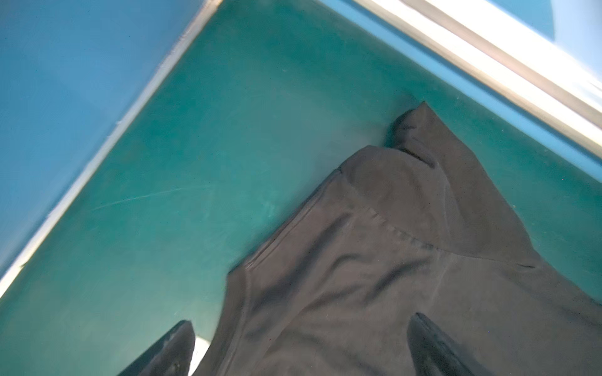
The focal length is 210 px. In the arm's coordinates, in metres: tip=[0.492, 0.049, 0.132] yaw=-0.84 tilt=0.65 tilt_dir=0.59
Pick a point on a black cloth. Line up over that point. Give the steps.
Black cloth: at (406, 238)
Where the gripper would land: (283, 274)
Error right in the image ≈ 0.136 m
Error up in the image ≈ 0.033 m
Image right, in the arm's axes = (cos(yaw), sin(yaw)) = (cos(-0.84), sin(-0.84)) = (0.667, -0.745)
Image up, in the arm's axes = (-sin(yaw), cos(yaw)) = (0.745, 0.667)
Move = error right × image right + error up × image up = 0.136 × (0.667, -0.745) + 0.033 × (0.745, 0.667) = (0.115, -0.079) m
New position = tip + move = (0.492, 0.049) + (0.115, -0.079) = (0.607, -0.030) m
Length of the move = √(0.115² + (-0.079)²) = 0.140 m
Lined up to begin with (within 0.02 m)? 0.140 ≥ 0.02, so no
